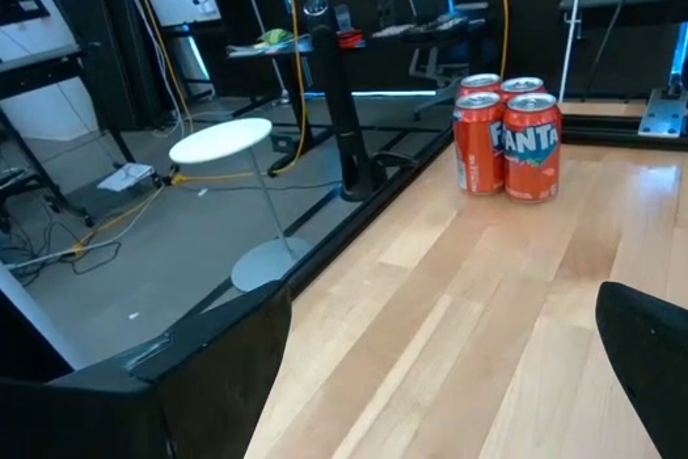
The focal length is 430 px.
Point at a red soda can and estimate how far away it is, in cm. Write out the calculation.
Location: (516, 85)
Edge pixels: (500, 93), (541, 81)
Size in the image = sqrt((541 - 500)^2 + (93 - 81)^2) = 43 px
Real size ≈ 5.4 cm
Depth = focal length * real size / size in the image = 430 * 5.4 / 43 = 54.0 cm
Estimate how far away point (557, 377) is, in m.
0.326
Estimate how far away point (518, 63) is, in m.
2.986
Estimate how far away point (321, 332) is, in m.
0.413
